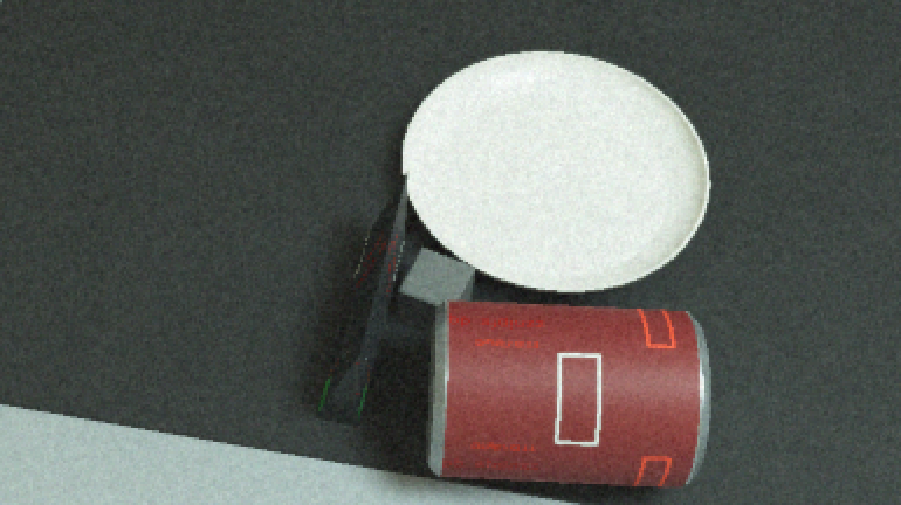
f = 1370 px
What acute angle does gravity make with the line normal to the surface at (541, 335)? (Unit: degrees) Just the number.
9

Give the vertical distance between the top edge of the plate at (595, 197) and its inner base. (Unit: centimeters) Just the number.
1.4

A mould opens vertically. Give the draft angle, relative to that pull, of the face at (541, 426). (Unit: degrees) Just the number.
38

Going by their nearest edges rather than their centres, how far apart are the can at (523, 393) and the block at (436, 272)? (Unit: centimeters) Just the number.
0.9

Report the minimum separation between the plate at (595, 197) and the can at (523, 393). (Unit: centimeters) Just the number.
3.0

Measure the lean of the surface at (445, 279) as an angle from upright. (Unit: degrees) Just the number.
90

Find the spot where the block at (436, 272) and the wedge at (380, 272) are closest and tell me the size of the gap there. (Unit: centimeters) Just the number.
0.5

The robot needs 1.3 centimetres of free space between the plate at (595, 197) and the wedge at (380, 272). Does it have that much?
no

